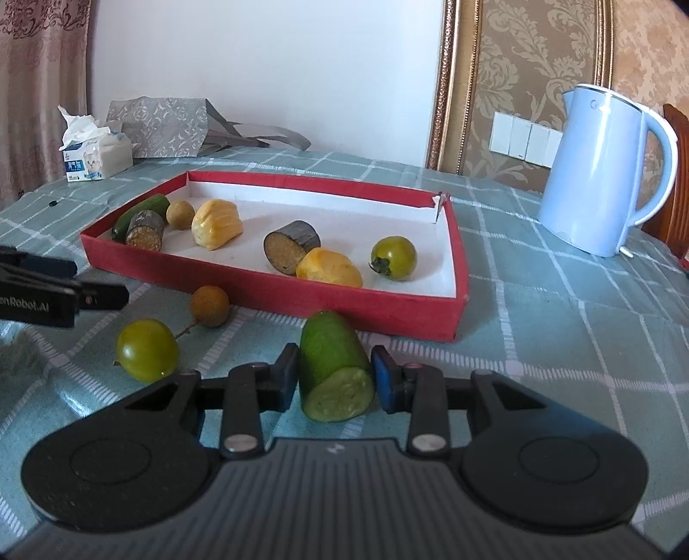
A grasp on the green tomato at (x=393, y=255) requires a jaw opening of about 3.4 centimeters.
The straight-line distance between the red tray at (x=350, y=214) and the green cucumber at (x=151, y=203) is 21.2 centimeters.
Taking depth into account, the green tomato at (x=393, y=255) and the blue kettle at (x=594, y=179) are 34.4 centimeters apart.
